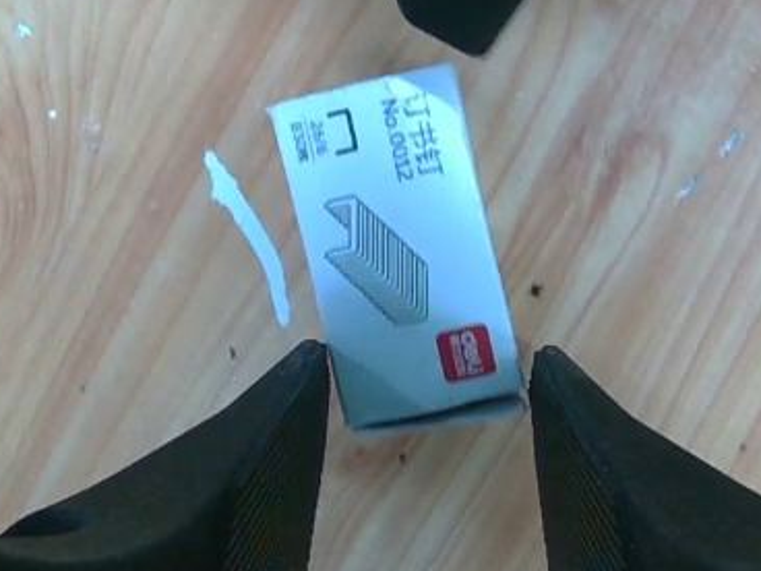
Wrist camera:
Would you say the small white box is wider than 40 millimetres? No.
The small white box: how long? Approximately 57 millimetres.
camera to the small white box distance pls Approximately 142 millimetres.
